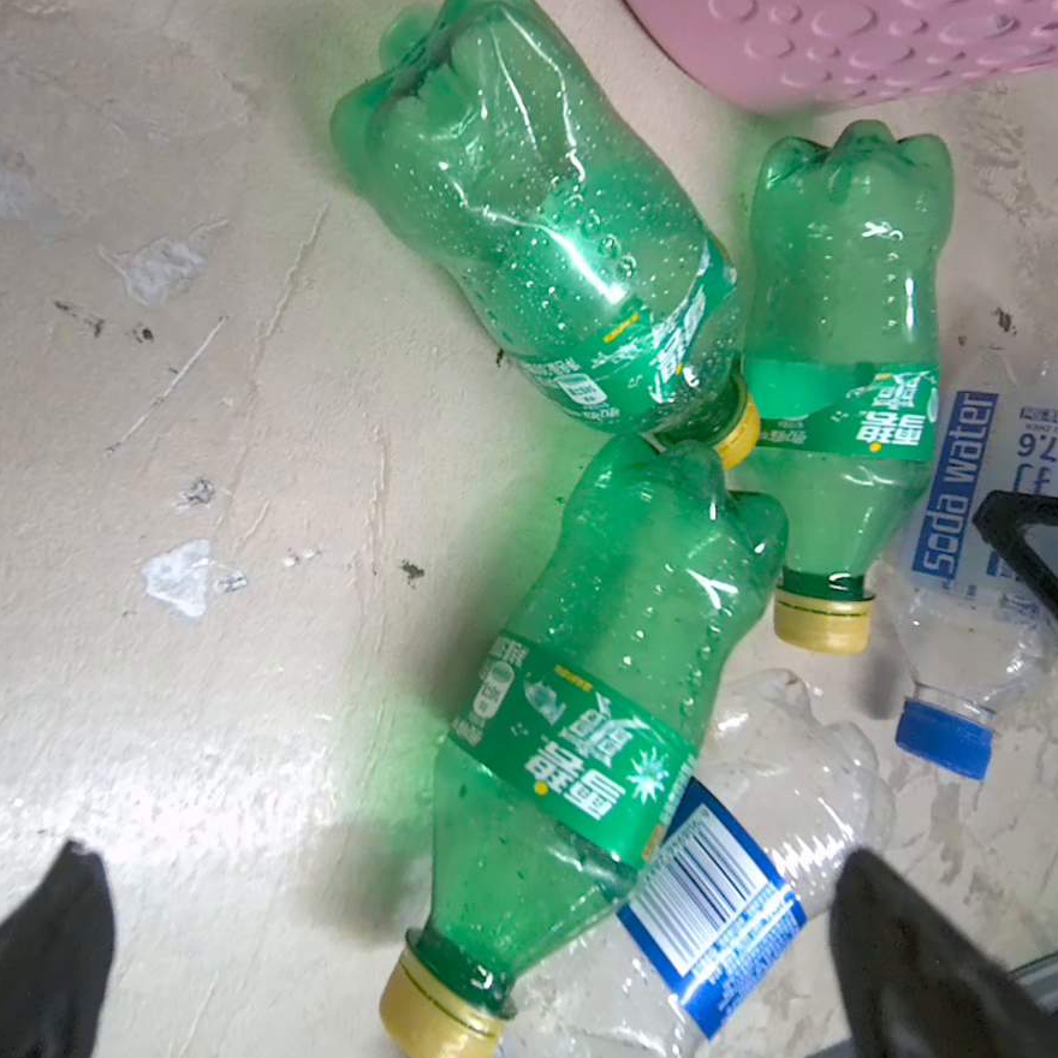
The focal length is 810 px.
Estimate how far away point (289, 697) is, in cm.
21.5
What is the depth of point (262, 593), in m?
0.21
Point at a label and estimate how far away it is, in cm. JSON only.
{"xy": [552, 729], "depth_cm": 19.8}
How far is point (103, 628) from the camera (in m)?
0.19
